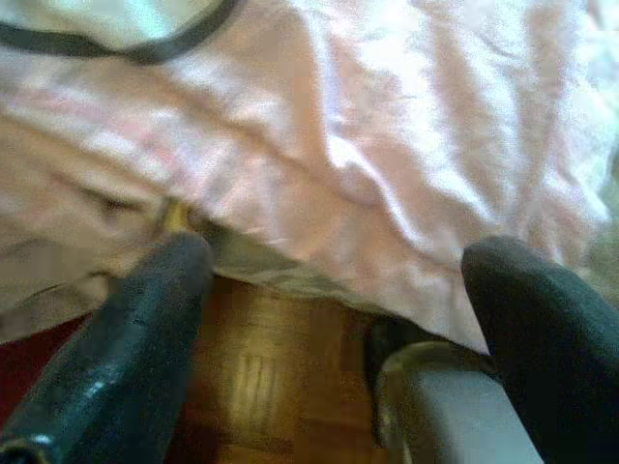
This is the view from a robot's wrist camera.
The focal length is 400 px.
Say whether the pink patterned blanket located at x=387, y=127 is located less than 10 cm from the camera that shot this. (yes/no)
no
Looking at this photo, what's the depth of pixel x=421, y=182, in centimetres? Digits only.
21.8
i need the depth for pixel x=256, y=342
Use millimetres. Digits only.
665
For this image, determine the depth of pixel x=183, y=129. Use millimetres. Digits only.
203
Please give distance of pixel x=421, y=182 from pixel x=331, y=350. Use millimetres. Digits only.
490
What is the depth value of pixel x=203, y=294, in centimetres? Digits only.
9.8
